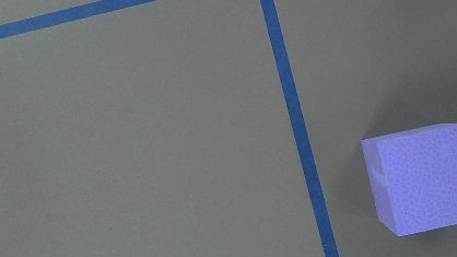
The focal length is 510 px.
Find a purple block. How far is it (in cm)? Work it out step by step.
Pixel: (426, 183)
Edge pixels: (415, 129), (436, 227)
Apparent size = √((436 - 415)² + (227 - 129)²) = 100 px
Real size ≈ 6.2 cm
Depth = focal length · real size / apparent size = 510 · 6.2 / 100 = 31.6 cm
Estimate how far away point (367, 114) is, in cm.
38.6
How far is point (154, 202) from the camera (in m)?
0.381
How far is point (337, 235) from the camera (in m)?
0.381
